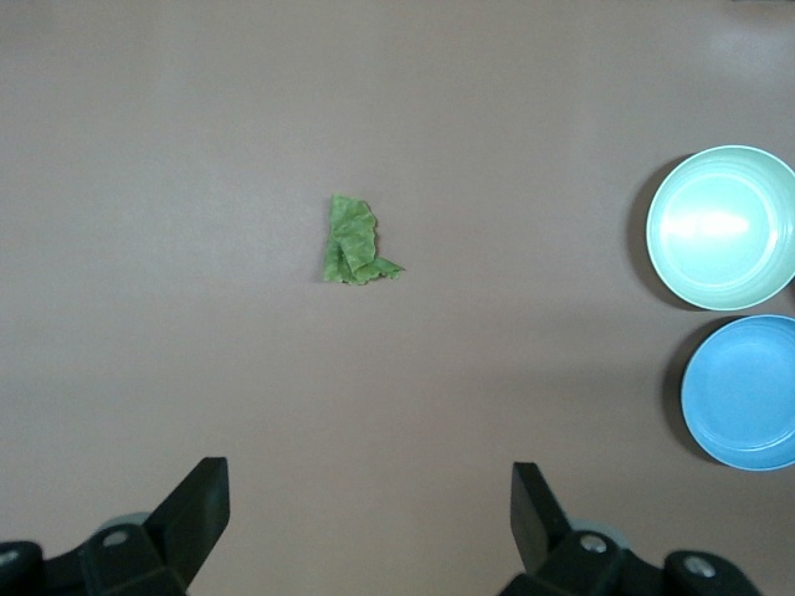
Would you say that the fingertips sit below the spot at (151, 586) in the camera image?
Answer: no
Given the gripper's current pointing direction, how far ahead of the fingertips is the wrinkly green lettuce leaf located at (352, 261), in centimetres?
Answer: 43
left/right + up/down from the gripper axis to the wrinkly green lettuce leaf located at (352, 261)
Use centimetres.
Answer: left 5; up 8
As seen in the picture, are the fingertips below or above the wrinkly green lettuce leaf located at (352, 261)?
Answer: below
